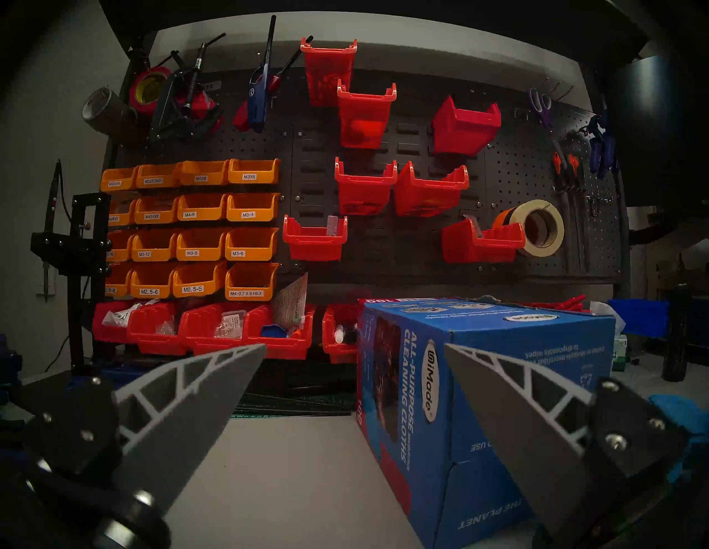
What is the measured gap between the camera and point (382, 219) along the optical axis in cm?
60.1

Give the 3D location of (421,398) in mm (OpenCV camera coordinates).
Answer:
(50, 89, 190)

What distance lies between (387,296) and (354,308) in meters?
0.099

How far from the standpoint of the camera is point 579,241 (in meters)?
0.623

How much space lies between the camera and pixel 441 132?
0.548m

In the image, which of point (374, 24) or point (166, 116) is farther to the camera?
point (374, 24)

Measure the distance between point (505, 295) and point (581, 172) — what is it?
39.6cm

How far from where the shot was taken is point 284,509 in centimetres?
21.4

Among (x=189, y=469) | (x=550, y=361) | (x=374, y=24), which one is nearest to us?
(x=189, y=469)

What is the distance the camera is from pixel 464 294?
612mm

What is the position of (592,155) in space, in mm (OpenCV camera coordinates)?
(631, -318, 592)

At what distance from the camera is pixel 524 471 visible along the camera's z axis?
0.062 m

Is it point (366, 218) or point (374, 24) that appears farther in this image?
point (374, 24)

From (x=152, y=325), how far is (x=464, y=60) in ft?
3.516

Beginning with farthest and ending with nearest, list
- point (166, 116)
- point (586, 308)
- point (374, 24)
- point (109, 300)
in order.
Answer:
point (374, 24) > point (586, 308) > point (109, 300) > point (166, 116)

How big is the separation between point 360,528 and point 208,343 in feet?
1.072

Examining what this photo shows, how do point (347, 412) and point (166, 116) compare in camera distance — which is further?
point (166, 116)

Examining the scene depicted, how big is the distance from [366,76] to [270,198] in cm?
38.5

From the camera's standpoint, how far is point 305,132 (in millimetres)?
593

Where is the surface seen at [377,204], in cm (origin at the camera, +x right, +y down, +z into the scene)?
(4.4, -13.1, 48.8)

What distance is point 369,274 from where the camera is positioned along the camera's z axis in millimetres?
598

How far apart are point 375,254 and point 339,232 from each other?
16.6 cm

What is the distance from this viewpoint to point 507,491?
17.1cm
